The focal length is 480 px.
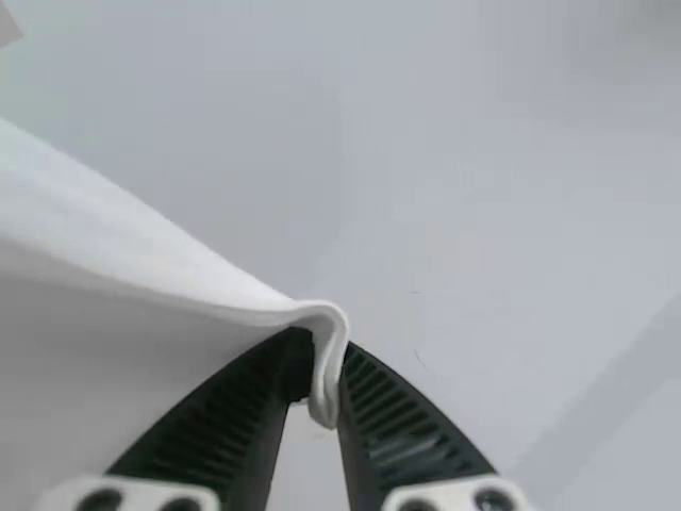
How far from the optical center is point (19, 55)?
241 millimetres

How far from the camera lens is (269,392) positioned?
0.10 m

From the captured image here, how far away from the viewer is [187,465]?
81 millimetres

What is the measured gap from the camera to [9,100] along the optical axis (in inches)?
9.44

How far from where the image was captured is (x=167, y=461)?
3.21 inches

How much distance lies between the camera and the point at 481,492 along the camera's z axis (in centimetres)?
7.3
